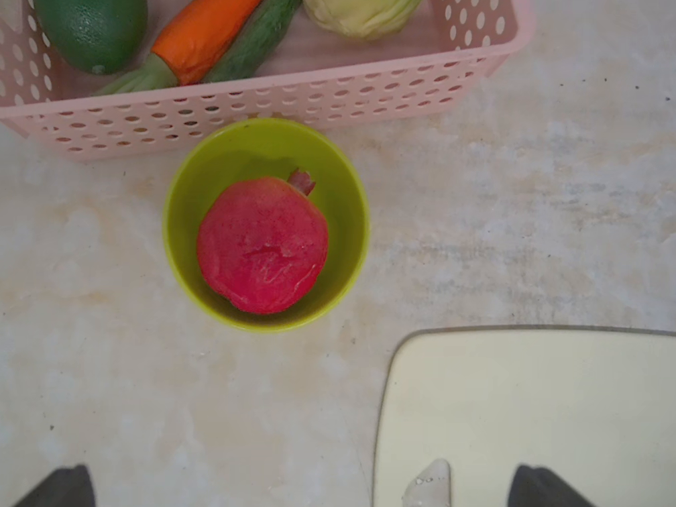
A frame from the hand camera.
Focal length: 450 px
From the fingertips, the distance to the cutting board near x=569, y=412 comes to 0.250 m.
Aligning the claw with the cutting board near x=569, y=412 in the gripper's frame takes 0.170 m to the right and 0.130 m down.
